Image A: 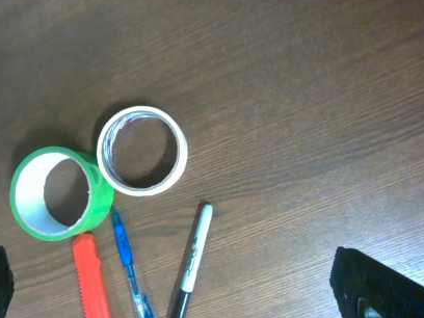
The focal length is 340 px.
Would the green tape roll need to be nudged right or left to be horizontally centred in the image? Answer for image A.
right

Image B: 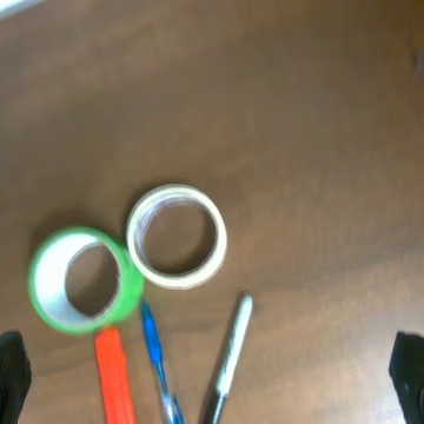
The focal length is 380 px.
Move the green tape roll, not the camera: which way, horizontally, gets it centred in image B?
right

